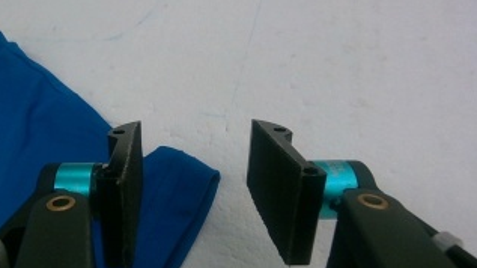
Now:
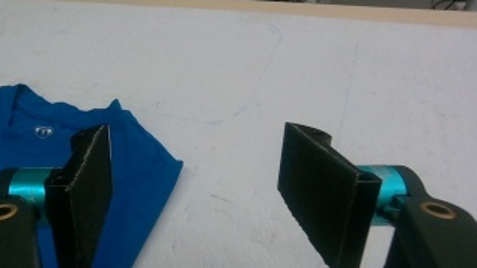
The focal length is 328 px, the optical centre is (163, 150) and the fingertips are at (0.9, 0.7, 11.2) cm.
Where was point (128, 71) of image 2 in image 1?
out of view
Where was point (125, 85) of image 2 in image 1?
[21, 15]
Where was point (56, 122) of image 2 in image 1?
out of view
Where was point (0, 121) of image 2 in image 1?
out of view
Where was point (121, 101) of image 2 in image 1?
[6, 33]
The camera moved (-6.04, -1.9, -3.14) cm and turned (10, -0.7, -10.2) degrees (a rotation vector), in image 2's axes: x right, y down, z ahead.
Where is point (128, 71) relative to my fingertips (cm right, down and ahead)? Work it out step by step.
Match in image 1: out of view, so can't triangulate
Estimated depth ~ 33.7 cm
Right of the camera = (x - centre x) * depth / focal length = (128 - 163) * 33.7 / 328 = -3.6 cm
Down from the camera = (y - centre y) * depth / focal length = (71 - 150) * 33.7 / 328 = -8.1 cm
From the fingertips = (right, down, depth) - fingertips = (-3.6, -8.1, 33.7) - (0.9, 0.7, 11.2) = (-4.5, -8.8, 22.5) cm
Between the fingers? no
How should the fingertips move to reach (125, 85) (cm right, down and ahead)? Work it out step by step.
Match in image 1: (21, 15)
Lens distortion: small
Corrected for the turn = (21, 15) rotated by (-10, 0.7, 10.2) degrees = (53, 58)
Disparity in x = 53 - 125 = -72 px
Pixels from centre = 53 - 163 = -110 px
Depth = (focal length * move right - pixels from centre * move ahead) / disparity = (328 * (-6.04) - (-110) * (-3.14)) / (-72) = (-1981.12 - 345.4) / (-72) = -2326.52 / (-72) = 32.3 cm
Right of the camera = (x - centre x) * depth / focal length = (125 - 163) * 32.3 / 328 = -3.7 cm
Down from the camera = (y - centre y) * depth / focal length = (85 - 150) * 32.3 / 328 = -6.4 cm
From the fingertips = (right, down, depth) - fingertips = (-3.7, -6.4, 32.3) - (0.9, 0.7, 11.2) = (-4.6, -7.1, 21.1) cm
Between the fingers? no
